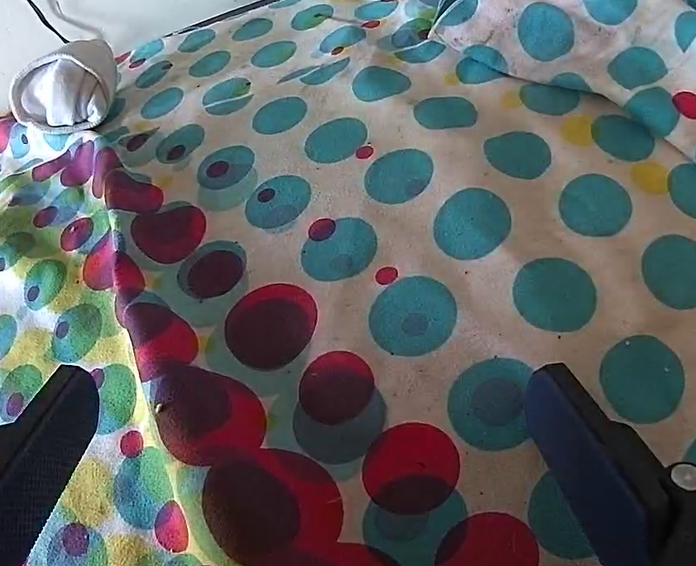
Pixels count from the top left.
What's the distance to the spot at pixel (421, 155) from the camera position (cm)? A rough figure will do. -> 17 centimeters
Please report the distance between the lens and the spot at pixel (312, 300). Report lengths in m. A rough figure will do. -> 0.15 meters
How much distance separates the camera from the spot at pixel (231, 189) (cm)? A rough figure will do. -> 19 centimeters
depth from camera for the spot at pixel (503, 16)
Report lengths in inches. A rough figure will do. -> 7 inches
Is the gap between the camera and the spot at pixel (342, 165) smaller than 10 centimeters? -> no
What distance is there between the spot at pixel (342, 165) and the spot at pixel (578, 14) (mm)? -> 113 millimeters
